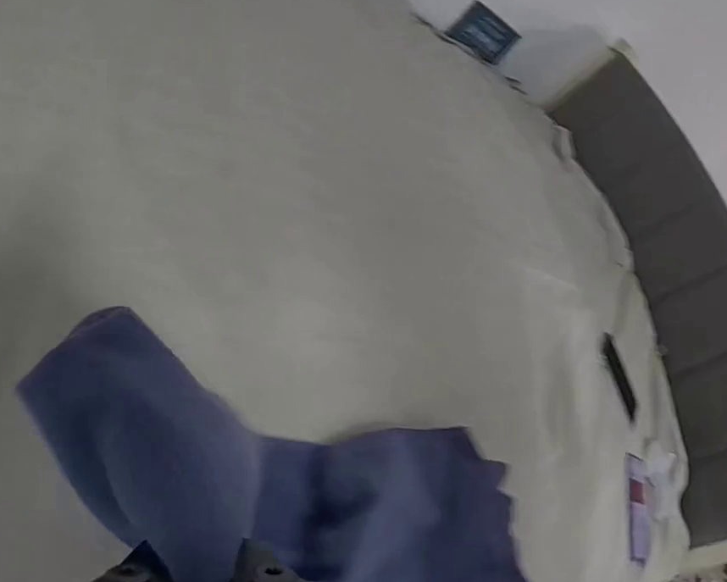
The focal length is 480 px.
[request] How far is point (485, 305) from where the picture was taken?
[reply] 53.1 centimeters
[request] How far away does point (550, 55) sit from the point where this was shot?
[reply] 123.0 centimeters
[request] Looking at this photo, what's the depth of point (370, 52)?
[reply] 67.2 centimeters
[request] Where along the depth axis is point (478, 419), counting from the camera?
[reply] 44.4 centimeters
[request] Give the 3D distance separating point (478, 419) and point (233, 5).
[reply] 52.5 centimeters
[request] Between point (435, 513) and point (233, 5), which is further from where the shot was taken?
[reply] point (233, 5)
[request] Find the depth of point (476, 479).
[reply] 39.4 centimeters
